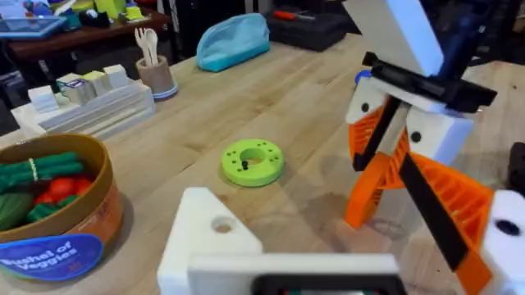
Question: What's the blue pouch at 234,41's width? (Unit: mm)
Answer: 99 mm

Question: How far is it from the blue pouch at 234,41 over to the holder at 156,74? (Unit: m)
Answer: 0.232 m

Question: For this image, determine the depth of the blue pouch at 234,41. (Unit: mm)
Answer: 717 mm

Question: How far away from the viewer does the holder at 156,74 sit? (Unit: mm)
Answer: 570 mm

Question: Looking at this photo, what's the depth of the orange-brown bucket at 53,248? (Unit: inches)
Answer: 10.2 in

